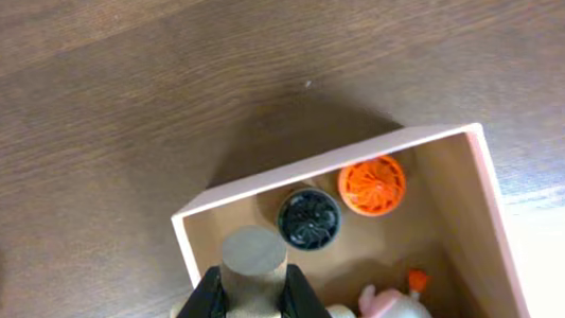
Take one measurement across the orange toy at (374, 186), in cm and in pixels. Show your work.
Real size ≈ 5.1 cm
Endpoints: (341, 197), (404, 178)
Size in pixels = sqrt((404 - 341)^2 + (197 - 178)^2) = 66 px
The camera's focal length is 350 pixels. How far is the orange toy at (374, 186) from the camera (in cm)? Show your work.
Depth = focal length * real size / size in pixels = 350 * 5.1 / 66 = 27.0 cm
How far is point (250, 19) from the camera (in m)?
0.296
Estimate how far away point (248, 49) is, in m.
0.298
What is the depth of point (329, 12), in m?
0.292
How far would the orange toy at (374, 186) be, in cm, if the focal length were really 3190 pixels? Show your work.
Depth = focal length * real size / size in pixels = 3190 * 5.1 / 66 = 246.5 cm
